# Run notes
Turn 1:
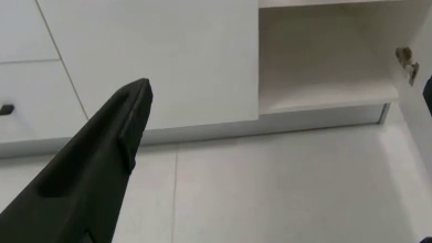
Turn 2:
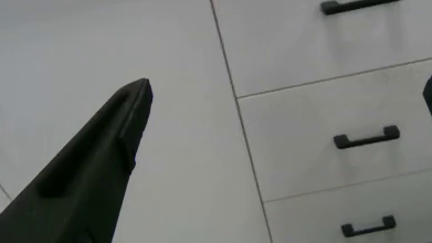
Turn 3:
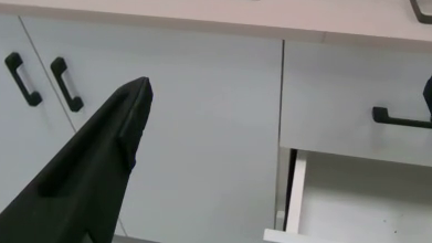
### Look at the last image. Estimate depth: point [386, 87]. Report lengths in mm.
459 mm

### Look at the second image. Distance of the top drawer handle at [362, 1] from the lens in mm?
416 mm

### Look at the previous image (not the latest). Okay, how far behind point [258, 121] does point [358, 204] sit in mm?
84 mm

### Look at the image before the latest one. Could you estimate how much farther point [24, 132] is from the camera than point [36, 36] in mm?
72 mm

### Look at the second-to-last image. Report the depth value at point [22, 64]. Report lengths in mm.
491 mm

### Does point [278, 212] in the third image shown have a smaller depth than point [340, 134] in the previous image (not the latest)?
No

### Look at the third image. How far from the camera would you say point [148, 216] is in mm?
846 mm

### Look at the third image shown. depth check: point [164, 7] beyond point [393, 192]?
No

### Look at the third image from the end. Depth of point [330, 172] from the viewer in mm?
825 mm

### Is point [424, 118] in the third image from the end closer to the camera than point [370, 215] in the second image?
No

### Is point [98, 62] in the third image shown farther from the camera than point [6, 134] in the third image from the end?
No

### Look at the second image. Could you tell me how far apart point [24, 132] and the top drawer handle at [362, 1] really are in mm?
489 mm

